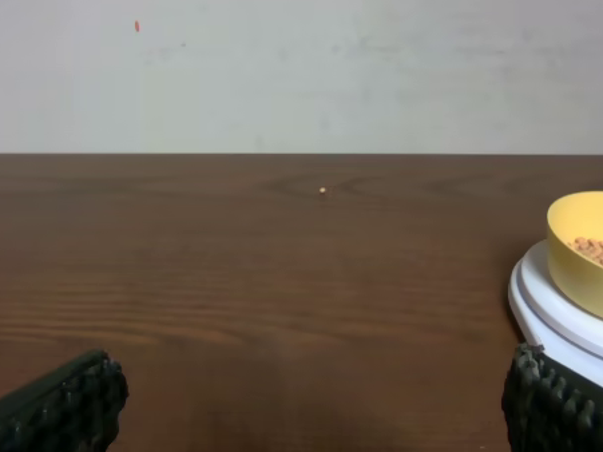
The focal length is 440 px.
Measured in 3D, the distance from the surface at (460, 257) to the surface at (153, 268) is 28 centimeters.
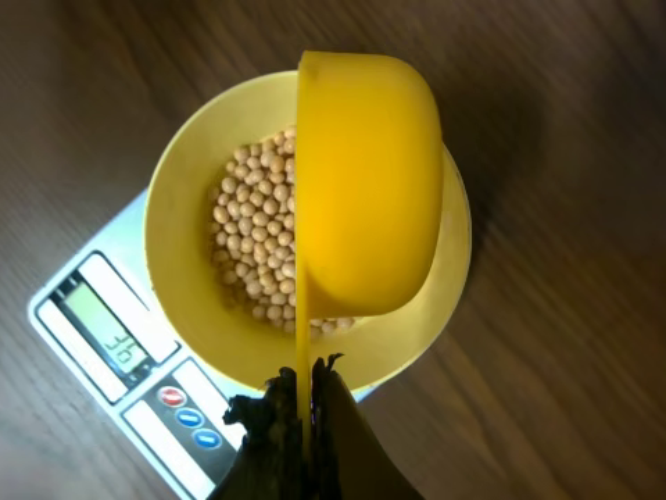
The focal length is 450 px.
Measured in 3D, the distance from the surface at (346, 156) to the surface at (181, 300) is 11 centimeters.
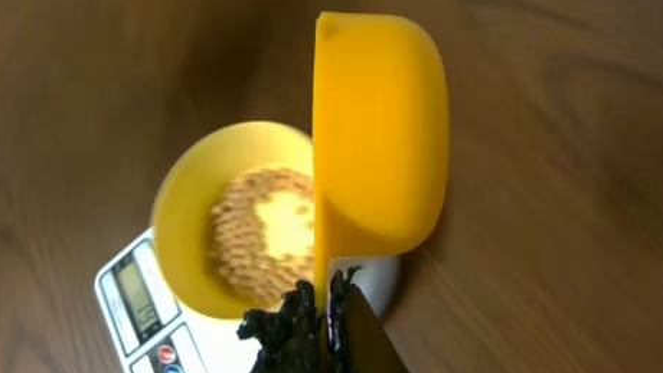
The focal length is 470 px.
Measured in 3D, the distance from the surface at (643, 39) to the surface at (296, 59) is 26 centimeters.
